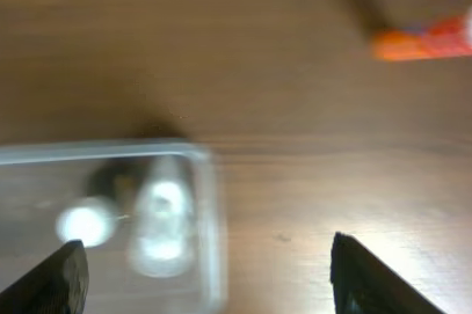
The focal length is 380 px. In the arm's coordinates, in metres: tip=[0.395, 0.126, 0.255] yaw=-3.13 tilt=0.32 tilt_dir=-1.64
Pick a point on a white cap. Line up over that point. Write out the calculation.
White cap: pixel (86, 221)
Going straight down, the gripper lands at: (189, 128)
Gap right in the picture ≈ -0.069 m
Gap up in the picture ≈ -0.047 m
Picture right, in the arm's axes = (cos(yaw), sin(yaw)) = (cos(-3.13), sin(-3.13)) = (-1.000, -0.012)
Picture up, in the arm's axes = (-sin(yaw), cos(yaw)) = (0.012, -1.000)
Move = gap right · picture right + gap up · picture up = -0.069 · (-1.000, -0.012) + (-0.047) · (0.012, -1.000) = (0.068, 0.048) m
Target = tip + move = (0.395, 0.126) + (0.068, 0.048) = (0.463, 0.174) m
Length of the move = √(0.068² + 0.048²) = 0.083 m
Already lined up (within 0.02 m)? 0.083 ≥ 0.02, so no
